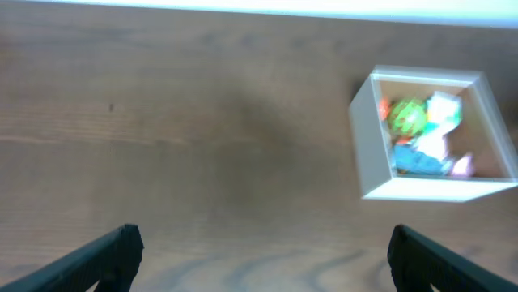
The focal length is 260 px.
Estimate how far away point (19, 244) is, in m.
0.38
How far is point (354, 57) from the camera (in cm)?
57.3
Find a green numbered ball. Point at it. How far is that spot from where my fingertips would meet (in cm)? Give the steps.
Where the fingertips would meet: pixel (259, 239), depth ≈ 9.5 cm
Green numbered ball: pixel (407, 120), depth ≈ 45.2 cm
Ahead = object depth - fingertip depth = 45.2 - 9.5 = 35.7 cm
Right of the fingertips ≈ 25.2 cm
Down from the fingertips ≈ -7.9 cm
Straight-line distance = √(ahead² + right² + down²) = √(35.7² + 25.2² + (-7.9)²) = 44.4 cm
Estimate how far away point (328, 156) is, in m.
0.47
